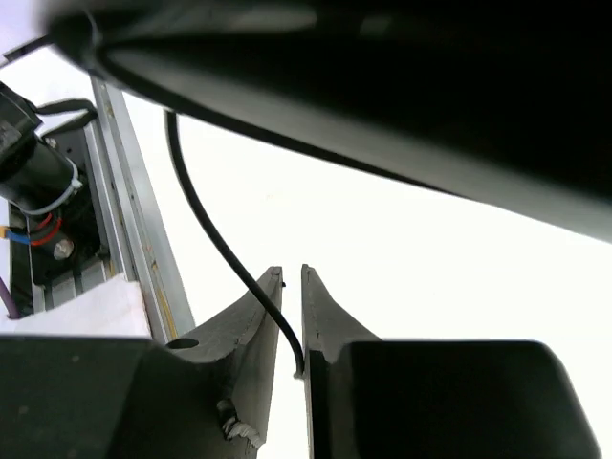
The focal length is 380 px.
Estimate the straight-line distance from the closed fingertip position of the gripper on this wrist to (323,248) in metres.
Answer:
0.142

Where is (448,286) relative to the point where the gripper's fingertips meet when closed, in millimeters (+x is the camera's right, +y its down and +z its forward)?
(103, 18, 105)

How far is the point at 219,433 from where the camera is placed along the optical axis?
0.200 feet

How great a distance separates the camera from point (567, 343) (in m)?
0.223

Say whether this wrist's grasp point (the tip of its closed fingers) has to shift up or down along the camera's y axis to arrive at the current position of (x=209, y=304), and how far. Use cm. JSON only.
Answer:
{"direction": "down", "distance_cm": 3.7}

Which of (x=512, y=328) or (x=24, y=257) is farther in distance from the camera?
(x=24, y=257)

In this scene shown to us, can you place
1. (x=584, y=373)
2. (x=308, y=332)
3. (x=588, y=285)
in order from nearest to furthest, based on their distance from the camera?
1. (x=308, y=332)
2. (x=584, y=373)
3. (x=588, y=285)

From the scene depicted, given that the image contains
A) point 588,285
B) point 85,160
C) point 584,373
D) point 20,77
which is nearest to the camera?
point 584,373

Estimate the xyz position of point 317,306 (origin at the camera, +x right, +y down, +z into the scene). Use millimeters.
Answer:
(3, 19, 101)

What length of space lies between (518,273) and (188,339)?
0.238 meters

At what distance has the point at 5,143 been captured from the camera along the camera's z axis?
11.42 inches

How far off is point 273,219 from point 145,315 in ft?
0.423

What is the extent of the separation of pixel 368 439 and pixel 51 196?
15.96 inches

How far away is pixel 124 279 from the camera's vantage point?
0.321 meters

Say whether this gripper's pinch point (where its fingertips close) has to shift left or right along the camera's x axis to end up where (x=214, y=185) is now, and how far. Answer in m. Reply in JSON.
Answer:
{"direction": "left", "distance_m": 0.078}

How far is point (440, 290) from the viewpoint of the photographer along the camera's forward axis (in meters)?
0.255

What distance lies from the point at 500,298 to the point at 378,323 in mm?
81

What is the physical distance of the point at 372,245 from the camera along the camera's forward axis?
281 mm

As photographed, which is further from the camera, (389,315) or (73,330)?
(73,330)

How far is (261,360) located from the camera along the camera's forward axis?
93 millimetres

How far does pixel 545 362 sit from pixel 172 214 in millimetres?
339

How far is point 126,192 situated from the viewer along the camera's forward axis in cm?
38.6

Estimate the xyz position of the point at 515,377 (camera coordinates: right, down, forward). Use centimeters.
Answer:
(1.8, 1.2, 3.1)

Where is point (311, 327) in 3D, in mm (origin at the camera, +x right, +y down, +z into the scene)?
(1, 21, 87)

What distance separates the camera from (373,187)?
0.304m

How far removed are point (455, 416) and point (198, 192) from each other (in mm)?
339

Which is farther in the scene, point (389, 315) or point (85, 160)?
point (85, 160)
